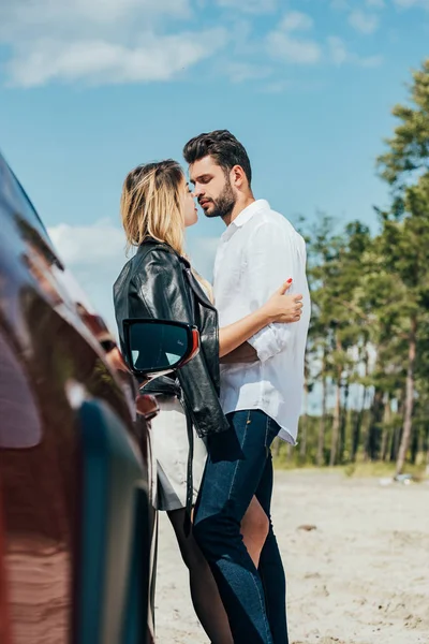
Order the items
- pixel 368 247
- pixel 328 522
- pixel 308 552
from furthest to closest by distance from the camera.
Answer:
pixel 368 247, pixel 328 522, pixel 308 552

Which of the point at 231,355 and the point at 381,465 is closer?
the point at 231,355

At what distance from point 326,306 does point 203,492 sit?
38895 mm

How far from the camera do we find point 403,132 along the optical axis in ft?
117

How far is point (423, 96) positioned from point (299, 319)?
33782 mm

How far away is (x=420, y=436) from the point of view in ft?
168

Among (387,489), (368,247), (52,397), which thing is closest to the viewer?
(52,397)

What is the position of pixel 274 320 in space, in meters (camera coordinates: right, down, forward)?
(0.19, -0.01, 3.09)

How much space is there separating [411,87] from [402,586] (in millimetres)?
31435

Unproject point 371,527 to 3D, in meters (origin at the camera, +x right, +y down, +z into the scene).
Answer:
(1.71, 2.24, 10.70)

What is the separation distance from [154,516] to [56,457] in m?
0.78

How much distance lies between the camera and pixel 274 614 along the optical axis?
11.2ft

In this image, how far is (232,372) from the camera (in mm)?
3188

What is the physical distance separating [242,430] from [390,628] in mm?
2964

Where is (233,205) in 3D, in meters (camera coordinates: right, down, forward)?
(0.06, -0.40, 3.40)

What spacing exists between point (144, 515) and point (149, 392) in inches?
44.5

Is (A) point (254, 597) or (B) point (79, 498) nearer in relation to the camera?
(B) point (79, 498)

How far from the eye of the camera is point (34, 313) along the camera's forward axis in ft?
4.93

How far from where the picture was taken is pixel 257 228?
10.6 ft

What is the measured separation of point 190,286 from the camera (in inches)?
121

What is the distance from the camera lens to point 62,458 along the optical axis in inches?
57.7

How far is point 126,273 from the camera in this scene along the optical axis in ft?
10.3

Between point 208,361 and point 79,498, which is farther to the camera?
point 208,361
